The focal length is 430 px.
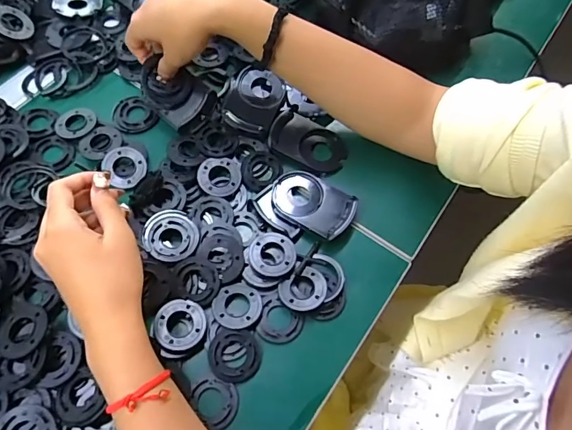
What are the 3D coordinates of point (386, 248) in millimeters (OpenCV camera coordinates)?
(100, 33, 431)

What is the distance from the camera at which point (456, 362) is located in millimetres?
453

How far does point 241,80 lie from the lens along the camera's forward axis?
0.49 meters

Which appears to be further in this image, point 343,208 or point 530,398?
point 343,208

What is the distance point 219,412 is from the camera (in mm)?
358

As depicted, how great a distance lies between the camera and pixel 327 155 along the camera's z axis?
0.47 metres

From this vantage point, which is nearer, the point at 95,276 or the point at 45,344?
the point at 95,276

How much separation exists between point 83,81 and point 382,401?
49.7 centimetres

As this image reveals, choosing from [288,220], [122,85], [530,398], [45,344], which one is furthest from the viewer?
[122,85]

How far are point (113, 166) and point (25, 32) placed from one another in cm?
21.3

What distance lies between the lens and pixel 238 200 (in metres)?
0.44

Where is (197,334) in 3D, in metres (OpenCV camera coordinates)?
(-0.076, 0.102, 0.373)

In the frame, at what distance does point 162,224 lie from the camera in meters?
0.41

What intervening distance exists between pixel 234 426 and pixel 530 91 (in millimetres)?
364

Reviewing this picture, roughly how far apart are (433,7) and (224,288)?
16.63 inches

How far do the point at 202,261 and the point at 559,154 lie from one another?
0.30 meters

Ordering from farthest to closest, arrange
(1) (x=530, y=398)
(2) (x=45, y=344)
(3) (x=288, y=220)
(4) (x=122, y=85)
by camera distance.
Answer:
1. (4) (x=122, y=85)
2. (3) (x=288, y=220)
3. (2) (x=45, y=344)
4. (1) (x=530, y=398)

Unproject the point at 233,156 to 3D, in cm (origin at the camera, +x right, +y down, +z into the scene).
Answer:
(-5.6, -6.2, 46.4)

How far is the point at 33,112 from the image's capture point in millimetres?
475

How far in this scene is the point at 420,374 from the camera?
1.496 feet

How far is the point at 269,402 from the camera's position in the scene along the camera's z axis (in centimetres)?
36.6

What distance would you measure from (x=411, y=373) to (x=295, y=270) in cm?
18.4

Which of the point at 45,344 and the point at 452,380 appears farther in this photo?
the point at 452,380
